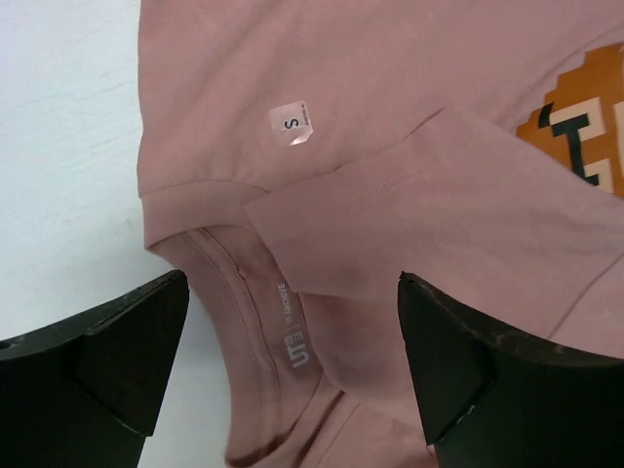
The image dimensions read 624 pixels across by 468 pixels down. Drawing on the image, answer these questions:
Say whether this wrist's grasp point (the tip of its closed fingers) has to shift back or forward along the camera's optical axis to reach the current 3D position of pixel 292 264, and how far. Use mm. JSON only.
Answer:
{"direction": "forward", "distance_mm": 57}

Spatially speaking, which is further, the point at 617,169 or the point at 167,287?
the point at 617,169

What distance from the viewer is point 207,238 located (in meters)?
0.202

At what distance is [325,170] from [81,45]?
5.23 inches

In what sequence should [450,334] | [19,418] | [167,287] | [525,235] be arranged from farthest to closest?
[525,235] → [167,287] → [450,334] → [19,418]

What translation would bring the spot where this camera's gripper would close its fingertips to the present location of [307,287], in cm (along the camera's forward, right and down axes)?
(5.7, 0.7, 1.0)

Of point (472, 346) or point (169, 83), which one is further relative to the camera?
point (169, 83)

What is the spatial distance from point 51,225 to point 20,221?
0.016m

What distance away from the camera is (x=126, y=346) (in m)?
0.100

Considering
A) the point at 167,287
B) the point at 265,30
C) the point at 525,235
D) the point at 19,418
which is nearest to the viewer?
the point at 19,418

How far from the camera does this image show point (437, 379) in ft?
0.340

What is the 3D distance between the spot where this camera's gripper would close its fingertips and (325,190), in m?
0.068

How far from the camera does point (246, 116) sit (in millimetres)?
189

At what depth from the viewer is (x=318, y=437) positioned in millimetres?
228

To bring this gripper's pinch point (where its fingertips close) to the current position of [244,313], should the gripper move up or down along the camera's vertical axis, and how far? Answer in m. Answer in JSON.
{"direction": "down", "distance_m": 0.025}

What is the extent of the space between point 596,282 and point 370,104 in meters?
0.162

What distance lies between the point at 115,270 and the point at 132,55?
111mm

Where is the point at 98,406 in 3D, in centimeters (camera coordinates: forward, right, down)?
(8.7, -4.7, 3.9)

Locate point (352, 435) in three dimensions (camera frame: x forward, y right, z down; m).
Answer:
(0.227, 0.029, 0.118)

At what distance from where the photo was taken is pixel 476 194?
0.204 m

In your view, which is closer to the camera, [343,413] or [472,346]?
[472,346]

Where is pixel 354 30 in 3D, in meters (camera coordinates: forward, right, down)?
(0.185, 0.024, -0.101)

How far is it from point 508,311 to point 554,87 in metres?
0.122

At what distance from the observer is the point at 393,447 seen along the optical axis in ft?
0.753

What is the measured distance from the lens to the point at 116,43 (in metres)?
0.183

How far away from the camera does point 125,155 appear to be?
194 mm

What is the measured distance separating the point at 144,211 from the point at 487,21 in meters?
0.194
